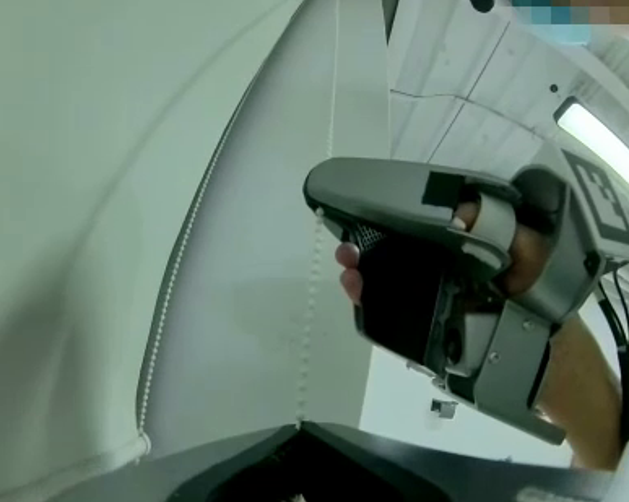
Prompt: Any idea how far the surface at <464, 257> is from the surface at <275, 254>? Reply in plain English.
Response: That's roughly 169 millimeters.

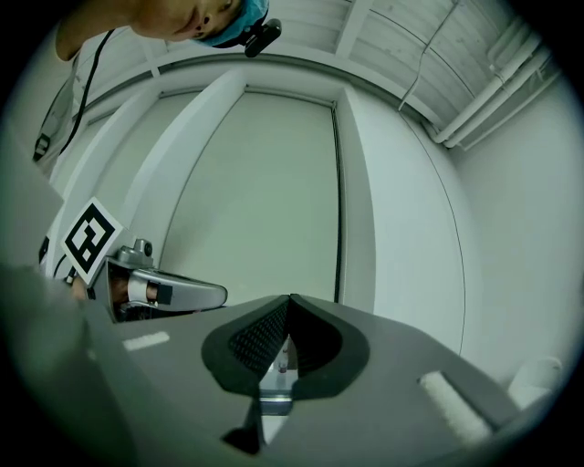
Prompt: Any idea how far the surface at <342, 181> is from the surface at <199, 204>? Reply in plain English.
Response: That's roughly 654 millimeters.

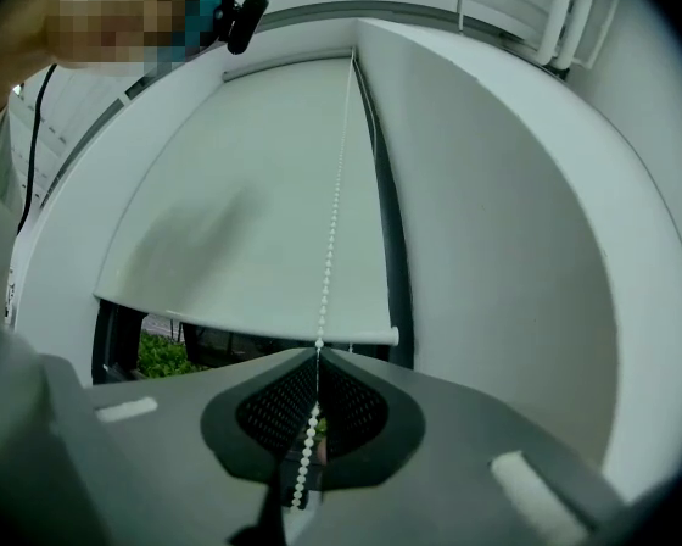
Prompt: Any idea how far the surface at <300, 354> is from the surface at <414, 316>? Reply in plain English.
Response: That's roughly 192 millimeters.

